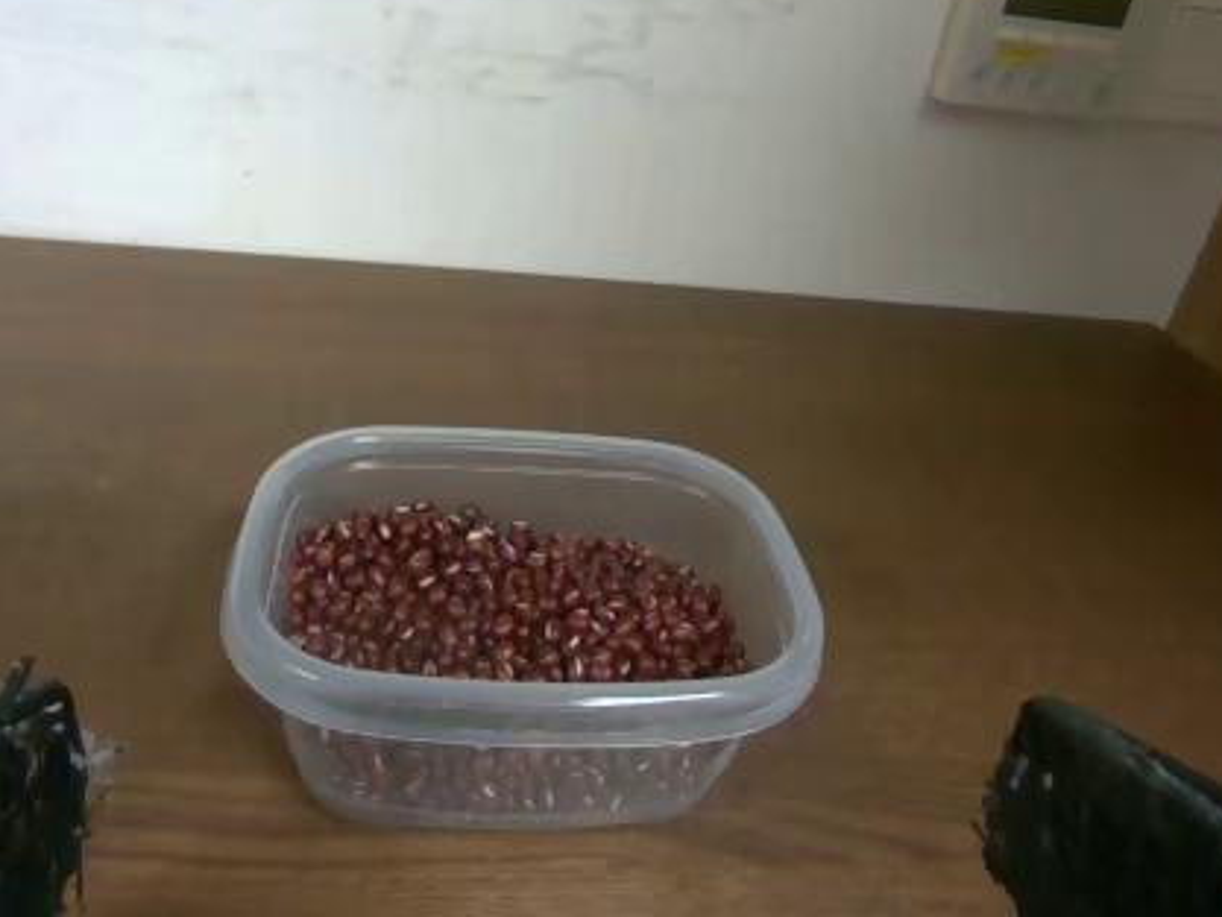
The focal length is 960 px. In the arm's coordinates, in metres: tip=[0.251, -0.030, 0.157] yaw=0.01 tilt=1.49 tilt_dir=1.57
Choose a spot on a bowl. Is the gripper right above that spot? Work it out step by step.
Bowl: pixel (523, 754)
Going straight down, the gripper lands: below the picture
Gap right in the picture ≈ 0.005 m
Gap up in the picture ≈ 0.100 m
Picture right, in the arm's axes = (cos(yaw), sin(yaw)) = (cos(0.01), sin(0.01)) = (1.000, 0.010)
Picture up, in the arm's axes = (-sin(yaw), cos(yaw)) = (-0.010, 1.000)
Move = gap right × picture right + gap up × picture up = 0.005 × (1.000, 0.010) + 0.100 × (-0.010, 1.000) = (0.004, 0.100) m
Goal = tip + move = (0.251, -0.030) + (0.004, 0.100) = (0.255, 0.070) m
Length of the move = √(0.004² + 0.100²) = 0.100 m
Lined up (within 0.02 m)? 0.100 ≥ 0.02, so no
